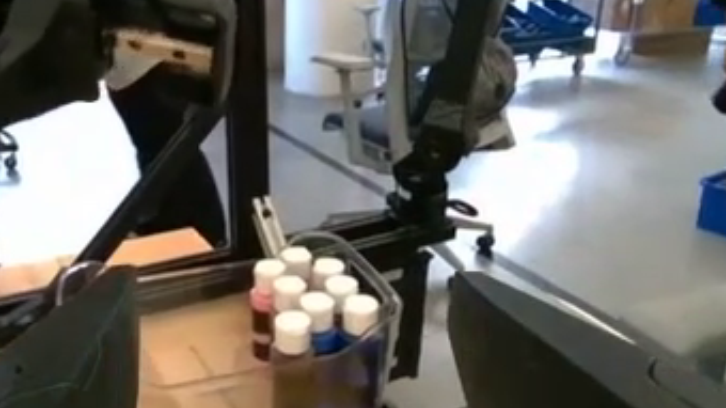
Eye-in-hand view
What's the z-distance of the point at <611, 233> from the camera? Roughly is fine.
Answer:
The image puts the point at <611, 233> at a depth of 3.0 meters.
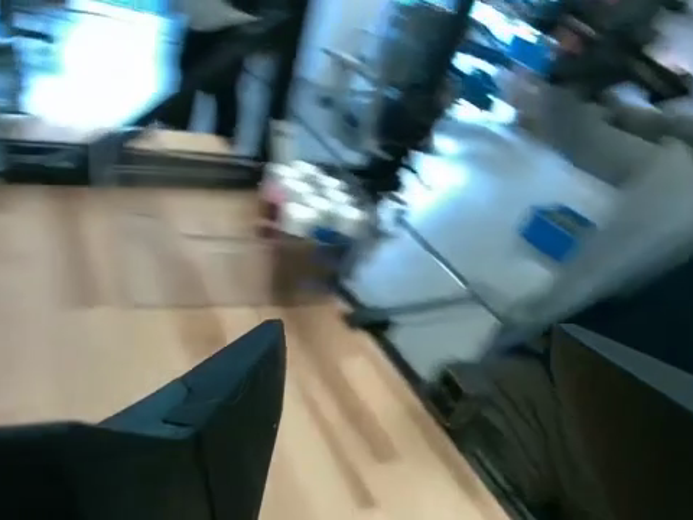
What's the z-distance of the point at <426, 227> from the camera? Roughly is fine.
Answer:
The image puts the point at <426, 227> at a depth of 2.8 meters.
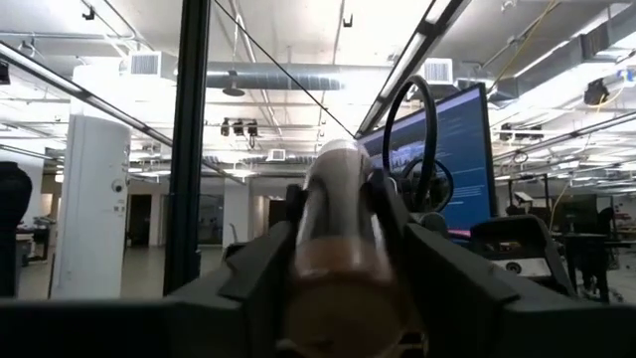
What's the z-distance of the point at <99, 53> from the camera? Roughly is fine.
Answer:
The image puts the point at <99, 53> at a depth of 3.2 meters.
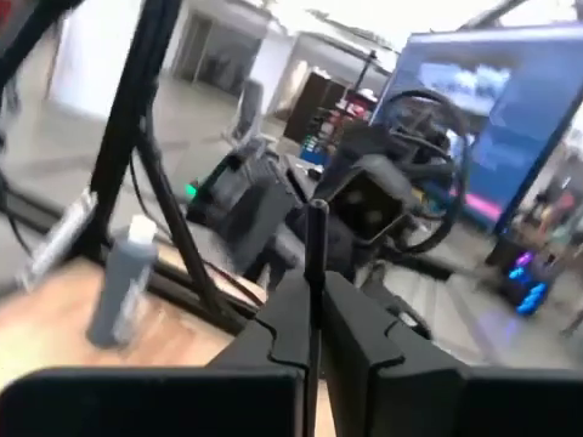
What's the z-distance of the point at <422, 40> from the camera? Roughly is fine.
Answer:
The image puts the point at <422, 40> at a depth of 1.2 meters.
